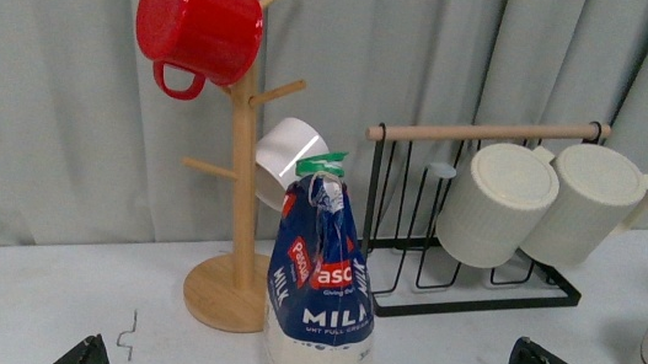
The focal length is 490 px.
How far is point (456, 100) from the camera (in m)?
0.525
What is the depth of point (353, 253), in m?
0.290
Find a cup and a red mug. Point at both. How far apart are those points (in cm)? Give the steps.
Cup: at (498, 198), depth ~ 40.9 cm
Red mug: at (198, 23), depth ~ 32.9 cm
Offset across the image ~ 26.6 cm
Depth offset = 40.9 - 32.9 = 8.0 cm
Total distance = sqrt(offset across the image**2 + depth offset**2) = sqrt(26.6**2 + 8.0**2) = 27.8 cm
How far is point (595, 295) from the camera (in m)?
0.540
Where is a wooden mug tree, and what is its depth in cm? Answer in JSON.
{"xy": [225, 285], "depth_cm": 52.0}
